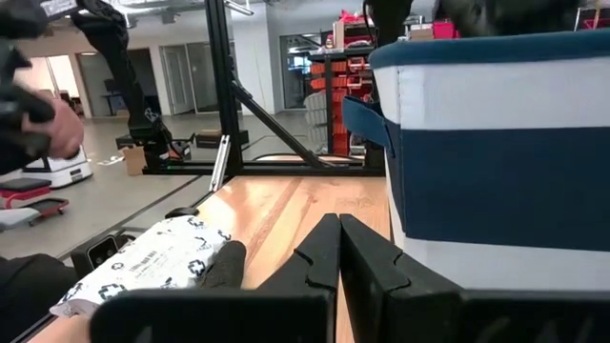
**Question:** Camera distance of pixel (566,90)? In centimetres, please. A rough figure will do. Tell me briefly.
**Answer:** Relative to the camera, pixel (566,90) sits at a depth of 12 cm.

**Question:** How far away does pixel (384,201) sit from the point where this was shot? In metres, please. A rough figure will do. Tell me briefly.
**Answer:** The range from the camera to pixel (384,201) is 0.58 m.

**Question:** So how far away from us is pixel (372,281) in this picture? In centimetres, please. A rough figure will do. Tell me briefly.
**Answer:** The distance between the lens and pixel (372,281) is 6 cm.

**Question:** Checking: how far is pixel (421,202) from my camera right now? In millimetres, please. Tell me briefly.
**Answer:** The estimated depth of pixel (421,202) from the camera is 145 mm.

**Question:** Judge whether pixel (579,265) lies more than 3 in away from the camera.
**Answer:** Yep

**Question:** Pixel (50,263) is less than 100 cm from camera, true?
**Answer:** Yep

